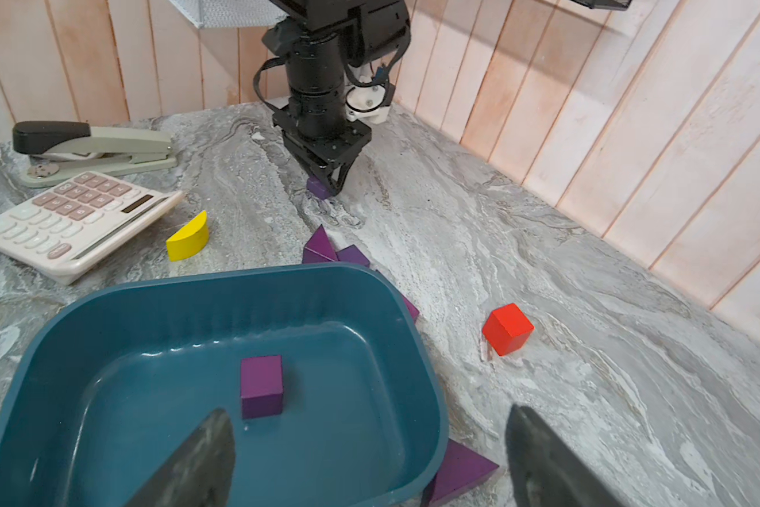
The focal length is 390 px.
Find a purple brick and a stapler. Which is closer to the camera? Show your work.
Purple brick: pixel (261, 369), depth ≈ 28.4 cm
Stapler: pixel (65, 149), depth ≈ 42.7 cm
Depths: 28.4 < 42.7
Closer to the camera: purple brick
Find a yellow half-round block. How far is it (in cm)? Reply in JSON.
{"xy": [188, 240], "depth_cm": 38.1}
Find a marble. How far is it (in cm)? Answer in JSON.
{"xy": [747, 465], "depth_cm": 33.0}
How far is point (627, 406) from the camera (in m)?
0.353
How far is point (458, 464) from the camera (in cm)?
26.2
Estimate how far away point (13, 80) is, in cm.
52.6
